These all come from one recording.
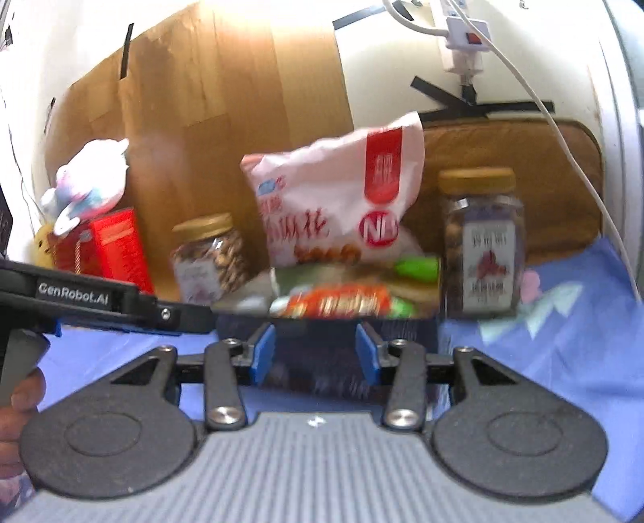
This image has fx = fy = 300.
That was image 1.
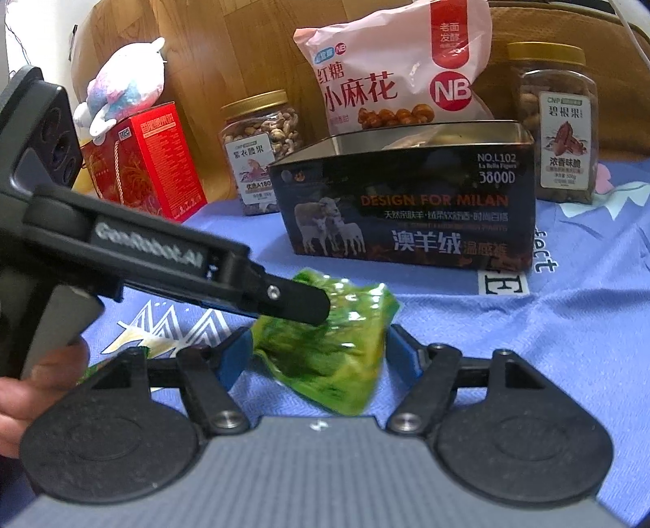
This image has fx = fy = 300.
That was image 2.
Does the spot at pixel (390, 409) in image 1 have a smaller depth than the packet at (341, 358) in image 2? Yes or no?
Yes.
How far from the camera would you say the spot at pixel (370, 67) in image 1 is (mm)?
342
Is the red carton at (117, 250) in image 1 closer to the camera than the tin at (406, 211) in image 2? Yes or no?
No.
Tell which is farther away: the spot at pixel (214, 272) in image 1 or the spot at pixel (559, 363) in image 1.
spot at pixel (214, 272) in image 1
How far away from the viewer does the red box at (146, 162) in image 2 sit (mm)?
384
